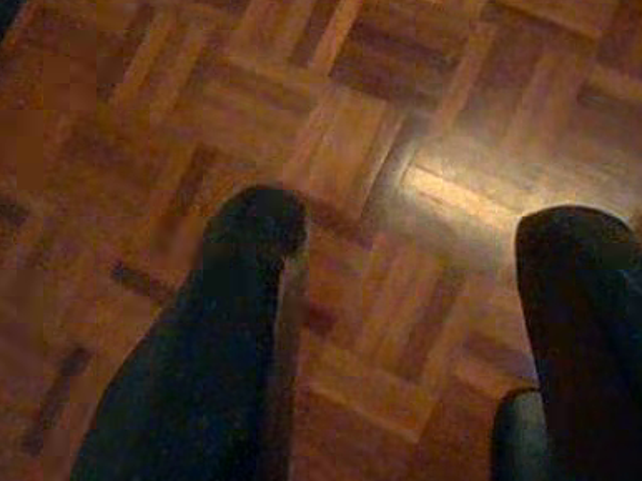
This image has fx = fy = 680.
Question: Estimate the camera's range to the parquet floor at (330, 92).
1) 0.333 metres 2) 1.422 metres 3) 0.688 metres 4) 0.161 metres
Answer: 3

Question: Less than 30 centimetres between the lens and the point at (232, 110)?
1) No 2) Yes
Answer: 1

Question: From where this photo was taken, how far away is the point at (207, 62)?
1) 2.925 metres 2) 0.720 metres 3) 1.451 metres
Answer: 2

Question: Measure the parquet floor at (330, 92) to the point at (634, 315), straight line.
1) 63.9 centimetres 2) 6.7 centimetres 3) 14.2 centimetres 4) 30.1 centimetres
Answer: 1

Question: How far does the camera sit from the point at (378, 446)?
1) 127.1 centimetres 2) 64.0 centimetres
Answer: 2

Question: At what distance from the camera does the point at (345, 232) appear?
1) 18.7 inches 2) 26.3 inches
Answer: 2

